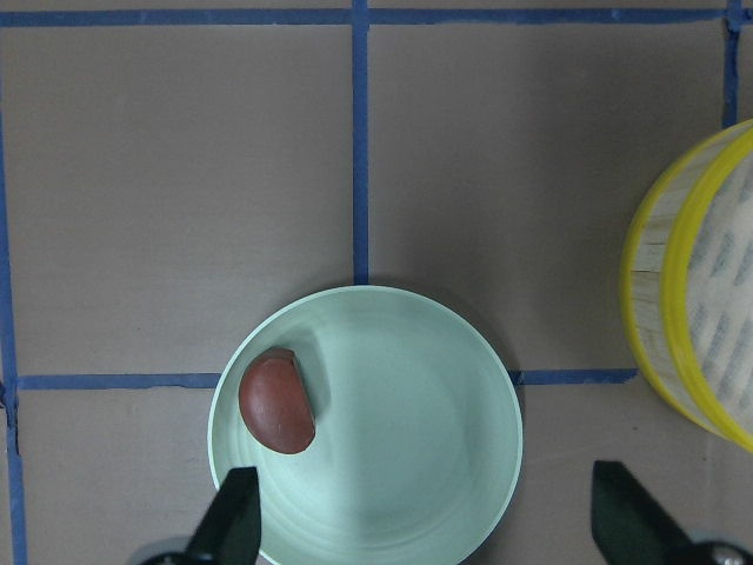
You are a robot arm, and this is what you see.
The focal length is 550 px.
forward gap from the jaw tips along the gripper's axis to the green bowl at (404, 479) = 20 cm
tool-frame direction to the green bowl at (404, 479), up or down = down
